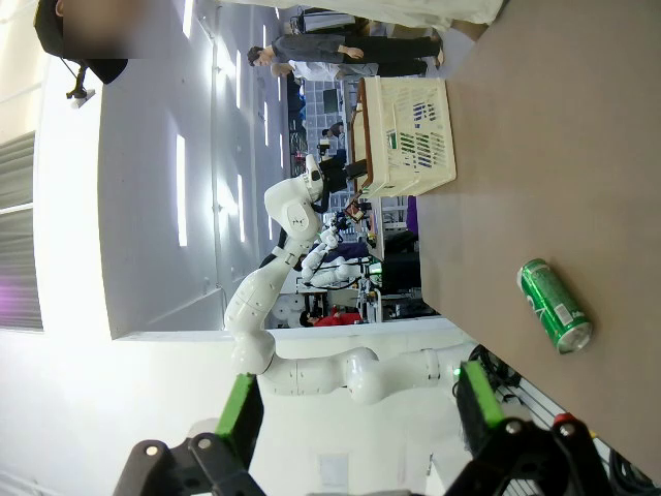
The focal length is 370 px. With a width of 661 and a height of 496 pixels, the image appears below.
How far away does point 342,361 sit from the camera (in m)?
1.056

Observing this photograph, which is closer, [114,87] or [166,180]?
[114,87]

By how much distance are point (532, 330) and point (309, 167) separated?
2.246 feet

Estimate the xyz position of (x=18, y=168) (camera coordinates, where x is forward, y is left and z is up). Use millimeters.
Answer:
(1972, 2248, 613)

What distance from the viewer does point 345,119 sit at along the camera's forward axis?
589.8 centimetres

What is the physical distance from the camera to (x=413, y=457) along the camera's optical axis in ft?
6.625

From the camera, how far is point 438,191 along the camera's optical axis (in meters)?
0.971

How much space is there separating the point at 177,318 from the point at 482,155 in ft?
9.438

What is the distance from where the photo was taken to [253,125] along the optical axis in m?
5.524

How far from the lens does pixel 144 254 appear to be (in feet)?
8.053

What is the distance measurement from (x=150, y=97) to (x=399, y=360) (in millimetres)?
2657

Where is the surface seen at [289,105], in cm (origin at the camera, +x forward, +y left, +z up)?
(664.9, 75.8, 278.9)

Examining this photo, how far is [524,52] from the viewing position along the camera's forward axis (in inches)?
17.63

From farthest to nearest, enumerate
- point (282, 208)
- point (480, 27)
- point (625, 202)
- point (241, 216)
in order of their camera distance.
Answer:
point (241, 216) → point (282, 208) → point (480, 27) → point (625, 202)

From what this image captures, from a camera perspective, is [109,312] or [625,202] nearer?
[625,202]

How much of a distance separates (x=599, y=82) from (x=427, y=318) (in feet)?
6.941

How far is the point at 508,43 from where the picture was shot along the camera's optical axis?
0.485 metres

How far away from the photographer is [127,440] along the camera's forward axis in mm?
1947

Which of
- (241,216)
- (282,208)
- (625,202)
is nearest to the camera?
(625,202)

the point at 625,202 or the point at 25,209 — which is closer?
the point at 625,202

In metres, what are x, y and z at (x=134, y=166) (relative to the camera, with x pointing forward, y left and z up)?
(2.343, 1.376, 0.614)

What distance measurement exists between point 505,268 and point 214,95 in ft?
13.995

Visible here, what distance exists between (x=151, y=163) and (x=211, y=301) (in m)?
1.738
